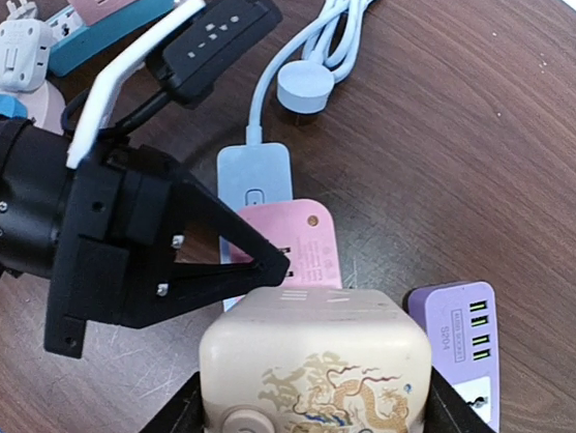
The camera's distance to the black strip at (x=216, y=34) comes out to 11.0 cm.
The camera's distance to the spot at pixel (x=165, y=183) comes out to 9.6 cm.
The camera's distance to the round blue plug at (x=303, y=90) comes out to 20.7 cm.
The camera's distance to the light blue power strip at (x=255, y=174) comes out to 20.7 cm.
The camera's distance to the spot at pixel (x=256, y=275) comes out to 16.3 cm.
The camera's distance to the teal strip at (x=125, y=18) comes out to 24.1 cm.
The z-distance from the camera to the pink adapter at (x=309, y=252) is 18.0 cm.
